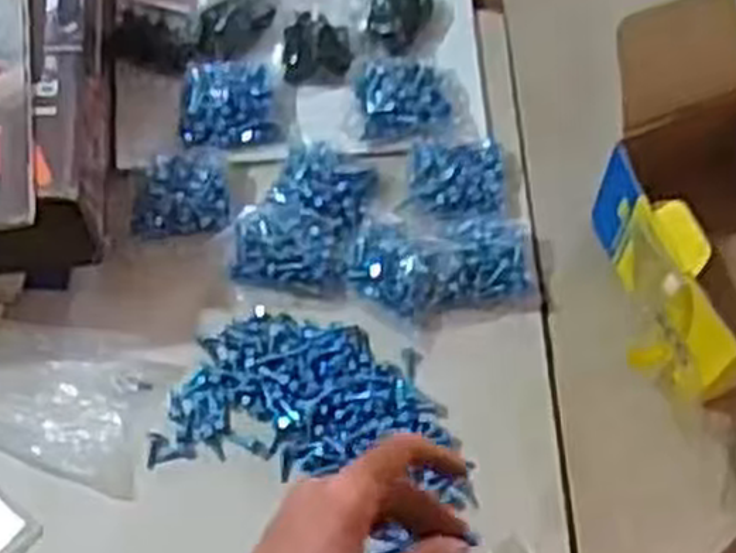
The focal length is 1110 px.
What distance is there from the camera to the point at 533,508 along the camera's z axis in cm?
65.0

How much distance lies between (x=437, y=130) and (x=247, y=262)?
151mm

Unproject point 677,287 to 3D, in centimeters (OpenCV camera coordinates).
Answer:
(17.1, 0.6, 61.0)

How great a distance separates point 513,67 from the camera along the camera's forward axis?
77.7cm

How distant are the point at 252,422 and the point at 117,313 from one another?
4.46 inches

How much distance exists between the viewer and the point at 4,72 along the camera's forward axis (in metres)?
0.649

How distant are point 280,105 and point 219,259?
4.52 inches

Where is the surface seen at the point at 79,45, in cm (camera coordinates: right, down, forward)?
(-17.0, -13.5, 67.0)

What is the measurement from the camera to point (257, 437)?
66.6 centimetres

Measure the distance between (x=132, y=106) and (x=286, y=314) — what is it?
18.3 centimetres

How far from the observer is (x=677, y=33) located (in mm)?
632

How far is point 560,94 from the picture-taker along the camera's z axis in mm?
767

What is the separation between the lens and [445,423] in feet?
2.203

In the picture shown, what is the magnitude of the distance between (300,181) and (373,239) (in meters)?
0.063

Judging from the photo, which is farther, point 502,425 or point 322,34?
point 322,34

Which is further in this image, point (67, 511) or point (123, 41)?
point (123, 41)

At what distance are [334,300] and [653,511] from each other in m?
0.234

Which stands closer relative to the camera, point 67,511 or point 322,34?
point 67,511

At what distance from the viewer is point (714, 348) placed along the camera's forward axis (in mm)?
616

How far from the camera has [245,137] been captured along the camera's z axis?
0.739 m

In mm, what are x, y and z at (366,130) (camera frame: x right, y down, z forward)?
(-1, -95, 739)
